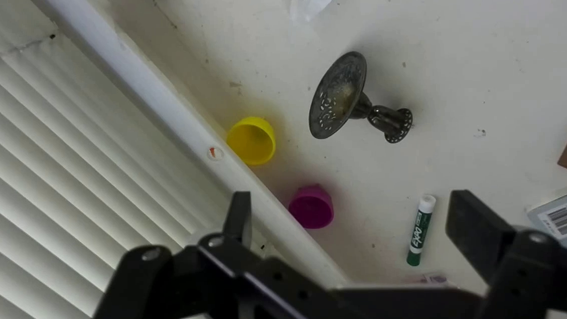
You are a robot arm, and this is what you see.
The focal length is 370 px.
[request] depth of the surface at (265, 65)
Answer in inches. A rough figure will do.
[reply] 17 inches
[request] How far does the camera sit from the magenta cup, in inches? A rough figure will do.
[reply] 20 inches
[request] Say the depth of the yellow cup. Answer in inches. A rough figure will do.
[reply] 18 inches
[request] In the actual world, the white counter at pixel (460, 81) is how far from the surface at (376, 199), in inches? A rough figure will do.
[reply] 7 inches
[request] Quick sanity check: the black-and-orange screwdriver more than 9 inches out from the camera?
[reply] no black-and-orange screwdriver in this image
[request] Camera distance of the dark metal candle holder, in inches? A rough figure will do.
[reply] 15 inches
